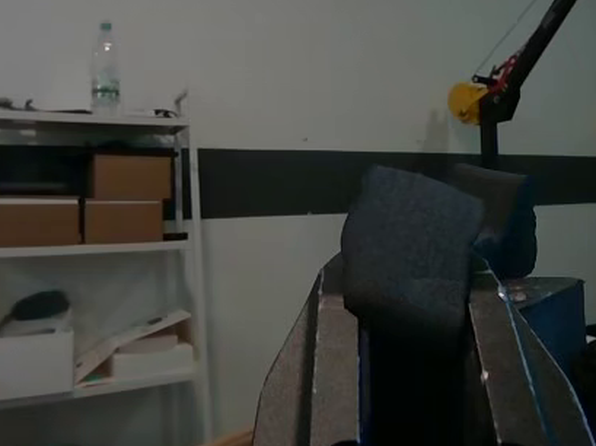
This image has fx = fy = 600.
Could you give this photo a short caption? Dim workshop with white shelving
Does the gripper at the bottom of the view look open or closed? Open, with a gap between jaws
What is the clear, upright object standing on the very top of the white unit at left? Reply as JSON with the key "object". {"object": "plastic bottle"}
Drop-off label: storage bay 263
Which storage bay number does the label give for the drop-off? The label gives storage bay 263.
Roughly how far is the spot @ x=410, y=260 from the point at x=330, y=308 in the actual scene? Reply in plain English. They're about 0.6 inches apart.
